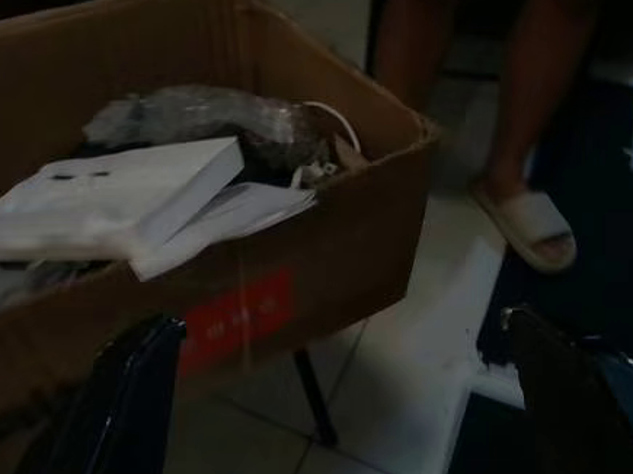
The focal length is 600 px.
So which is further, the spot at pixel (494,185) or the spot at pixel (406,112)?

the spot at pixel (494,185)

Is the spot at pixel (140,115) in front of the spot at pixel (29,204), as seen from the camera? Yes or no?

no

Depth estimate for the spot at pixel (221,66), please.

approximately 0.579 meters

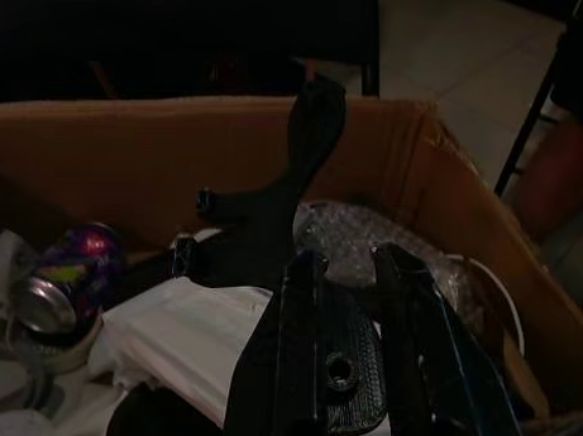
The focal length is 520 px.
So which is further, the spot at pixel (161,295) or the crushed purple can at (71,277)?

the crushed purple can at (71,277)

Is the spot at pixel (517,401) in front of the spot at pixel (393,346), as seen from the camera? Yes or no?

no

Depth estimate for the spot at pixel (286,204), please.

approximately 0.143 meters

